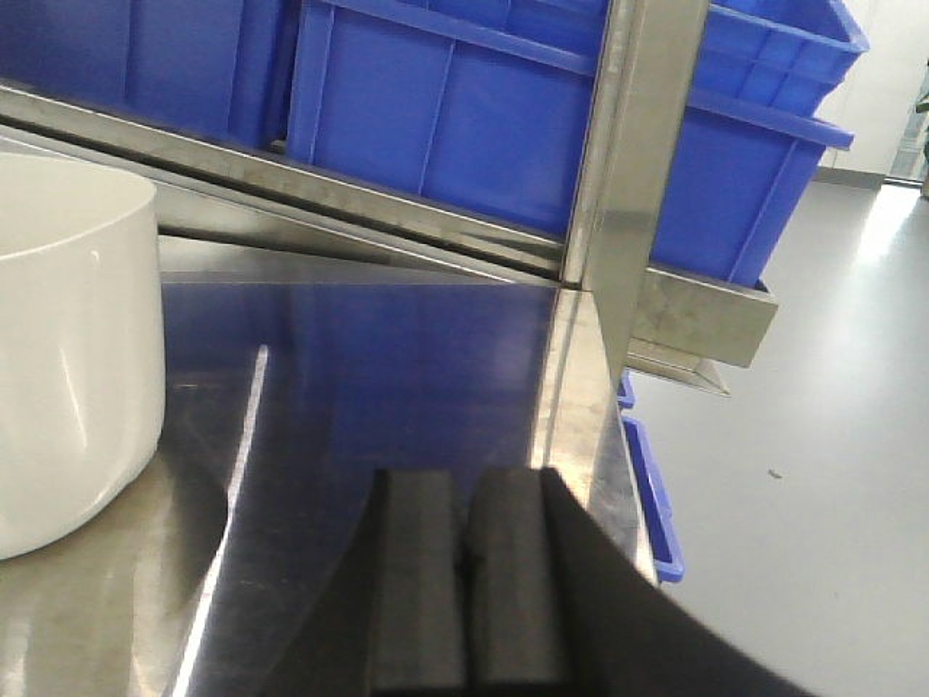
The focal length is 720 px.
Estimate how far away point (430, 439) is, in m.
0.37
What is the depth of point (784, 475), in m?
1.92
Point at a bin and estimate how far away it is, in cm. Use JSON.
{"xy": [66, 349], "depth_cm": 23.1}
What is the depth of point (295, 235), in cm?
59.9
